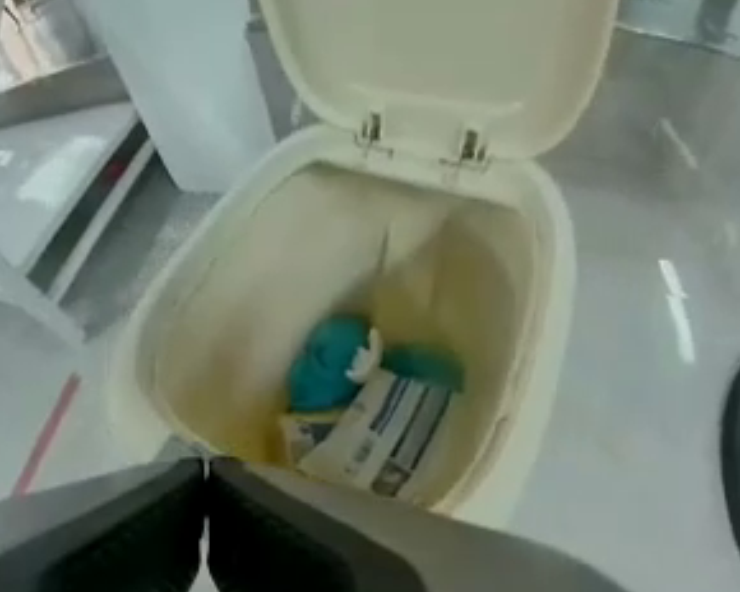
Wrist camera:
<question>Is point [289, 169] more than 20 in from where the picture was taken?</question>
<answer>no</answer>
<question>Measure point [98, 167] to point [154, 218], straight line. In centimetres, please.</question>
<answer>18.9 cm</answer>
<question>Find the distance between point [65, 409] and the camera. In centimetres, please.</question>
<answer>55.5 cm</answer>
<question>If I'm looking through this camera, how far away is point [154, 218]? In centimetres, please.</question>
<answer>80.2 cm</answer>
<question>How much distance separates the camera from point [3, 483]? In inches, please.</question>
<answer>18.3 in</answer>
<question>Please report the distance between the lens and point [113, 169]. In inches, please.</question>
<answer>29.3 in</answer>
